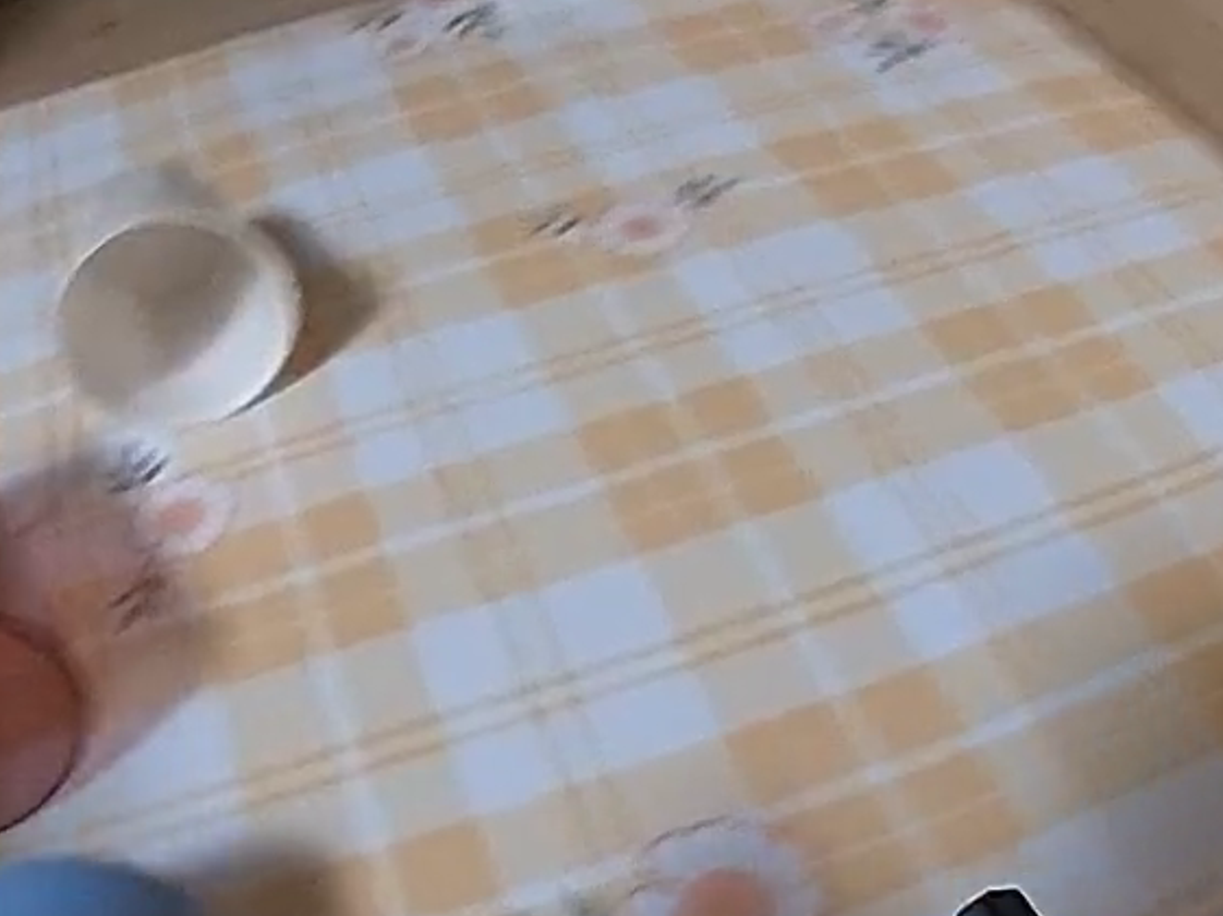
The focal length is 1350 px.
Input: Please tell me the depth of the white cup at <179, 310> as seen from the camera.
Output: The depth is 0.381 m.
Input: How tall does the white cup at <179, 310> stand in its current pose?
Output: Its top is 0.060 m up.
